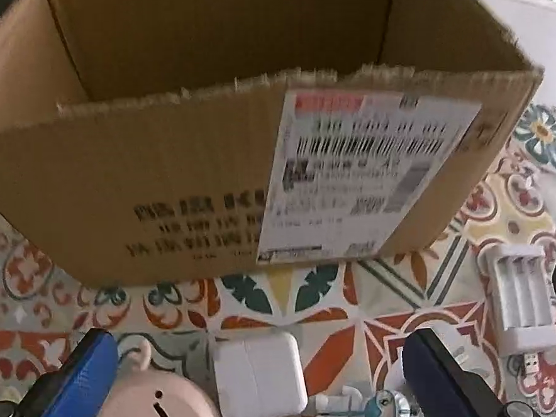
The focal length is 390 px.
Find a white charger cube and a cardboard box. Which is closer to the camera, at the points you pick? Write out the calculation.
White charger cube: at (258, 372), depth ≈ 18.6 cm
Cardboard box: at (115, 116), depth ≈ 10.7 cm
Depths: 10.7 < 18.6
Closer to the camera: cardboard box
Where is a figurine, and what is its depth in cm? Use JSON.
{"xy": [350, 414], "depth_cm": 18.1}
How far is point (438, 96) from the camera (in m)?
0.11
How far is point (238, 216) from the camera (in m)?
0.17
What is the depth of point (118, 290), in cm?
23.8
